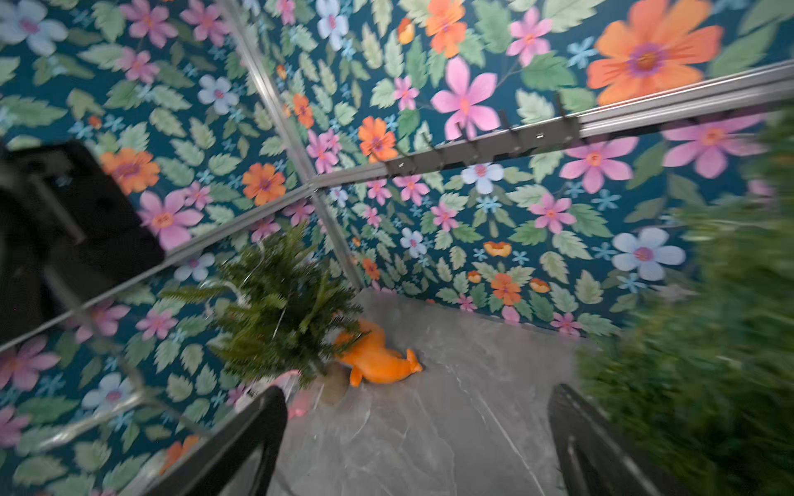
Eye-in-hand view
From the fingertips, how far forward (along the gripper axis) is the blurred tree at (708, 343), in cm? 3.9 centimetres
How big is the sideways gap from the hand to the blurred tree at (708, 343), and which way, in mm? right: 144 millimetres
